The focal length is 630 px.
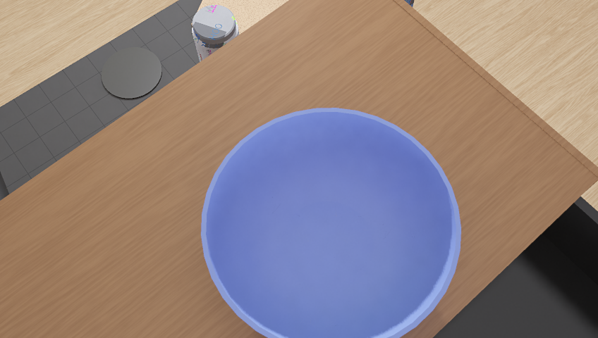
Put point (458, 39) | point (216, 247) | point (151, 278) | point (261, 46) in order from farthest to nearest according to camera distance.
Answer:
1. point (458, 39)
2. point (261, 46)
3. point (151, 278)
4. point (216, 247)

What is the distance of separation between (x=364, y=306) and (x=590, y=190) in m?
1.607

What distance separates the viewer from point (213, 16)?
3.230 feet

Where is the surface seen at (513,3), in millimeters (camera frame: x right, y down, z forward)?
(707, -544, 2070)

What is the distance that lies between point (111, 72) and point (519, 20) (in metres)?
1.456

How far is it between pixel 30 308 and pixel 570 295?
1.344 feet

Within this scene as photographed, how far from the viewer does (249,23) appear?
108.8cm

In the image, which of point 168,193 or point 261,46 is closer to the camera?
point 168,193

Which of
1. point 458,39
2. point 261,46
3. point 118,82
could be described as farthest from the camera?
point 458,39

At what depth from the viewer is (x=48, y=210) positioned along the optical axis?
44.1 cm

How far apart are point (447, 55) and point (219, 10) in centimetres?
57.5

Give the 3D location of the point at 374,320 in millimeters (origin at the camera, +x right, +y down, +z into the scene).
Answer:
(47, 95, 392)

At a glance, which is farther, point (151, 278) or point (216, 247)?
point (151, 278)

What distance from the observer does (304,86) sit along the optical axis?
0.482 meters

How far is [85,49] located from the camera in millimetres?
1999

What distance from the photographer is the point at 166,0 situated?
2.078 metres

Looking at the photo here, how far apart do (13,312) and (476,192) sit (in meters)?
0.325

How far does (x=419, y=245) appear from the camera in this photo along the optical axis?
0.412 metres

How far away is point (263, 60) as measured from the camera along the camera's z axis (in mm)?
491

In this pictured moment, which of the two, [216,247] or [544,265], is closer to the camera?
[216,247]

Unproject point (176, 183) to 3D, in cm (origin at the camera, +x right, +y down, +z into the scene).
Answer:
(-8.7, 1.0, 44.9)

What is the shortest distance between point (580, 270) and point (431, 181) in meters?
0.201

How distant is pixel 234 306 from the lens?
14.24 inches
